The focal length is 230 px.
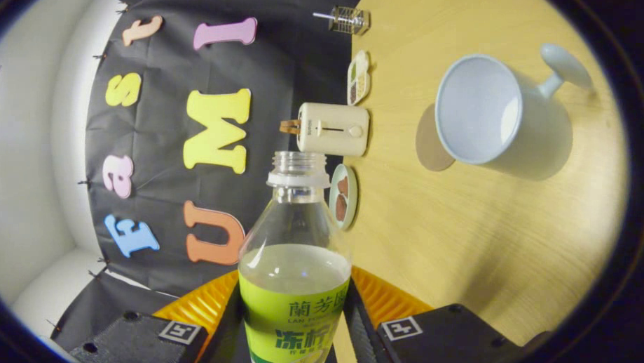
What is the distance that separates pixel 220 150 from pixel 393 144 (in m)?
0.630

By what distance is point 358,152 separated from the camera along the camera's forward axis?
51.7cm

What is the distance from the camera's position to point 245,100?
741 mm

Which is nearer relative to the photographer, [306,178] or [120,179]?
[306,178]

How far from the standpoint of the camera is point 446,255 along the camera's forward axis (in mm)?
232

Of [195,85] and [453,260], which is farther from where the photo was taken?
[195,85]

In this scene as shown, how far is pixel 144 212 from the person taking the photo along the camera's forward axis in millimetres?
790

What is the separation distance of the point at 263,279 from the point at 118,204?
3.913ft

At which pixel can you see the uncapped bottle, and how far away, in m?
(293,284), 0.090 m

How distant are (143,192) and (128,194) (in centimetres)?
10.4

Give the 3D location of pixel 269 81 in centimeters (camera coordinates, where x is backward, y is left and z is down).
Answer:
(-72.8, 18.1, -41.8)

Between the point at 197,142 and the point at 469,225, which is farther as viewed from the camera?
the point at 197,142

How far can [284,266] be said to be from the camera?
0.304 feet

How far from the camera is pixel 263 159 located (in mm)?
792

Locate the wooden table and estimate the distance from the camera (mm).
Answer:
(470, 249), 193 mm

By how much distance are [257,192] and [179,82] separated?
0.625m

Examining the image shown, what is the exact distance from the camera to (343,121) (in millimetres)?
484

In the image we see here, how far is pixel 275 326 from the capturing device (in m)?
0.089

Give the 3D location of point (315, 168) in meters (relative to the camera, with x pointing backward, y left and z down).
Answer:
(-0.107, 0.003, -0.007)

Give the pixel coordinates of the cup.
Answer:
[481, 109]
